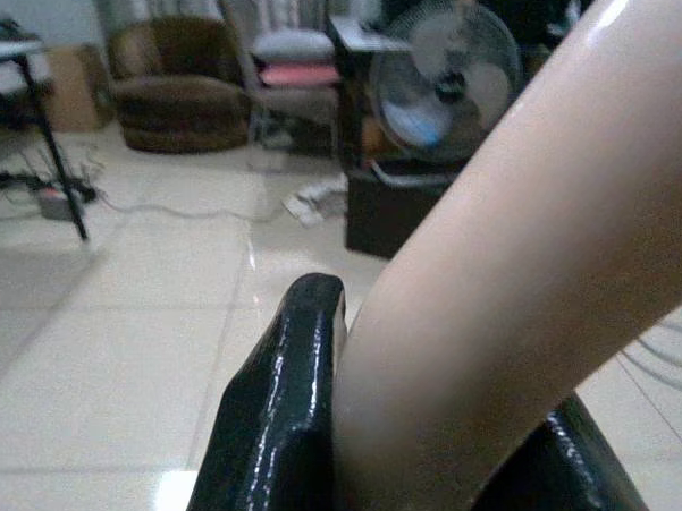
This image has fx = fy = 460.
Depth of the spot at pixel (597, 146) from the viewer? 50 millimetres
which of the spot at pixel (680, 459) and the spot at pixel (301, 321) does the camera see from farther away The spot at pixel (680, 459)
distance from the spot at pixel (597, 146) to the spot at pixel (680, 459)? 1136 millimetres
